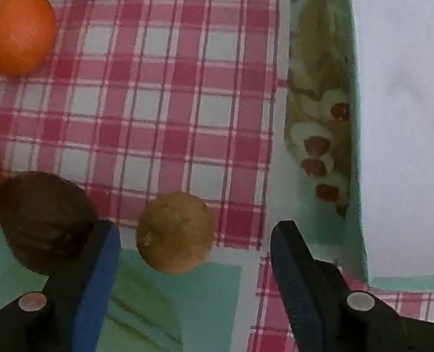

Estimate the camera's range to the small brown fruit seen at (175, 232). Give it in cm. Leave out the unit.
11.5
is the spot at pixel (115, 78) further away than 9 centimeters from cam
Yep.
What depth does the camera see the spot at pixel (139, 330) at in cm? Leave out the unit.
13.3
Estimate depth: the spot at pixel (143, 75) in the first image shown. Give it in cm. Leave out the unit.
14.2
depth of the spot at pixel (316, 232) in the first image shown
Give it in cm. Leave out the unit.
13.2
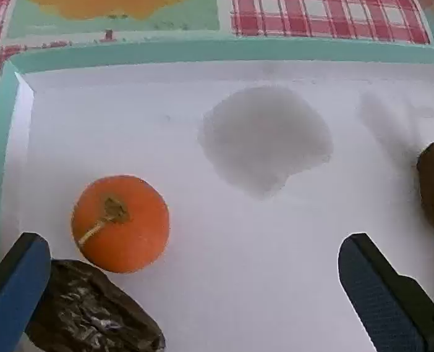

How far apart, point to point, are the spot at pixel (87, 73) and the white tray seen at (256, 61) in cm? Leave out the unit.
7.5
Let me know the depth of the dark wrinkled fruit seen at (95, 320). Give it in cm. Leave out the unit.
11.8
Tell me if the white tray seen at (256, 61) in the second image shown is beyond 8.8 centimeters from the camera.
Yep.
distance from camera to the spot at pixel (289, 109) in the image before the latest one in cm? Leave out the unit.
13.7
